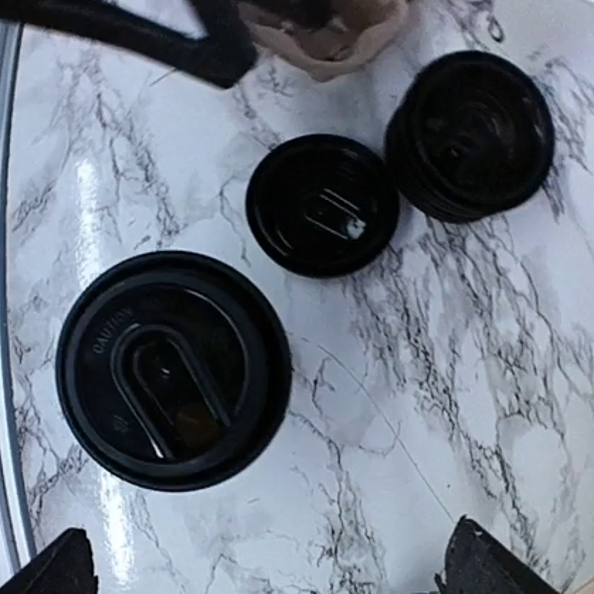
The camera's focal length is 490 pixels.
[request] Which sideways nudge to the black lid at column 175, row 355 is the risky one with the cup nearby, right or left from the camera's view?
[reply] right
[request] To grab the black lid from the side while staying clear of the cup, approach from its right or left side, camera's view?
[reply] left
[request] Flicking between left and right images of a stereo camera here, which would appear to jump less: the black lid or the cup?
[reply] the cup
